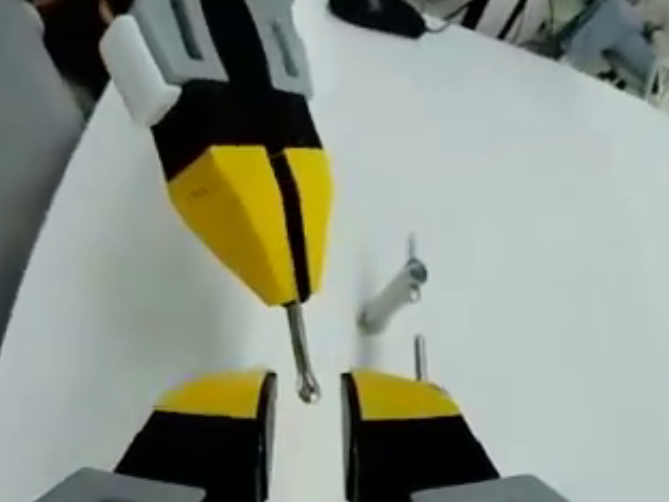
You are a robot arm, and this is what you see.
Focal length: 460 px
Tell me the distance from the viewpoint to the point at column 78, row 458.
Around 17.7 cm.
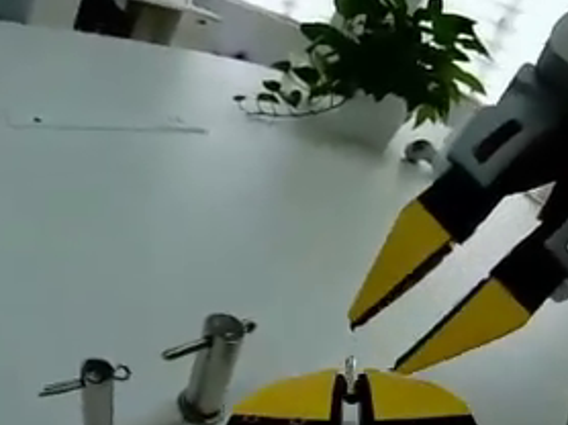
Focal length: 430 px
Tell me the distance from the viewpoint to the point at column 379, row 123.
Around 85.6 cm.
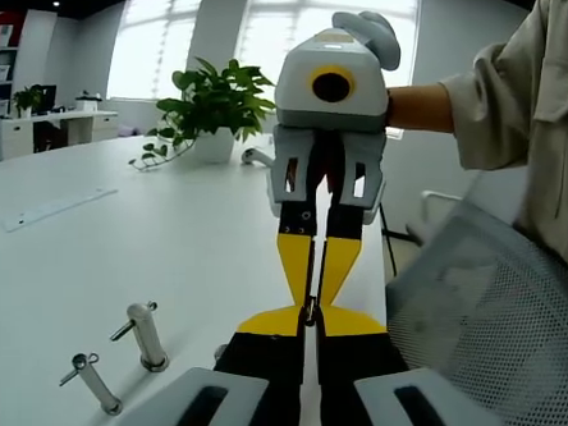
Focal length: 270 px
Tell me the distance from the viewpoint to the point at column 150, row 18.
Around 266.9 cm.
